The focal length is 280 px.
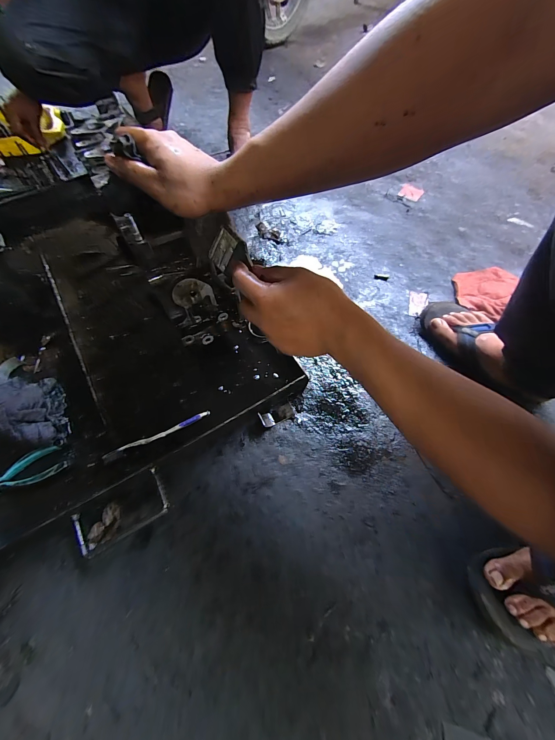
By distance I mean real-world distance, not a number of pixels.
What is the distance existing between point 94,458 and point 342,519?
421 mm

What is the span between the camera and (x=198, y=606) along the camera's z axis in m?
0.389

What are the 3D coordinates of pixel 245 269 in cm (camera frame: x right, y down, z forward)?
(-3.3, -10.3, 28.4)

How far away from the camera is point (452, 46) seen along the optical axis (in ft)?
0.549

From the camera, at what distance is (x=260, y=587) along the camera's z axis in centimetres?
39.5

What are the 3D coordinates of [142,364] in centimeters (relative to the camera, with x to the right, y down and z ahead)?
(-26.1, -1.1, 53.5)

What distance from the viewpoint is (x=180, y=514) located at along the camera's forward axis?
1.411 ft

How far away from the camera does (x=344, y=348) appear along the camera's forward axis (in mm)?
256

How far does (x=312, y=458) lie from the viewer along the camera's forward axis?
0.472 metres

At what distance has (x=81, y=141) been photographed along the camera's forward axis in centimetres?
46.0

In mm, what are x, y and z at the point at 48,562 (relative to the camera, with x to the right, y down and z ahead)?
(-346, 291, 415)

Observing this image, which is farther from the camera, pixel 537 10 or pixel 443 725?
pixel 443 725

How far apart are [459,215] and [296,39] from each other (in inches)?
51.68

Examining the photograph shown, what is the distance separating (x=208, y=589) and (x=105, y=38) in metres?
1.114

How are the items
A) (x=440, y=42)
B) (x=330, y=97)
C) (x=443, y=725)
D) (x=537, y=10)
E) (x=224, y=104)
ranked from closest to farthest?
(x=537, y=10) < (x=440, y=42) < (x=330, y=97) < (x=443, y=725) < (x=224, y=104)

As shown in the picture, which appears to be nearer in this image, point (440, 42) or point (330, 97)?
point (440, 42)

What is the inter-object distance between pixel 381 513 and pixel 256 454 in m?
0.220

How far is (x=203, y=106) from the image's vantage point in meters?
1.019

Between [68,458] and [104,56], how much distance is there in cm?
87.7

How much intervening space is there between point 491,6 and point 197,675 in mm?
669

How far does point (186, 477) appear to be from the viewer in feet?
1.488

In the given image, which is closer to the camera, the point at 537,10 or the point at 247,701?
the point at 537,10

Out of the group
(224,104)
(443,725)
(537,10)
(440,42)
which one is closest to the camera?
(537,10)
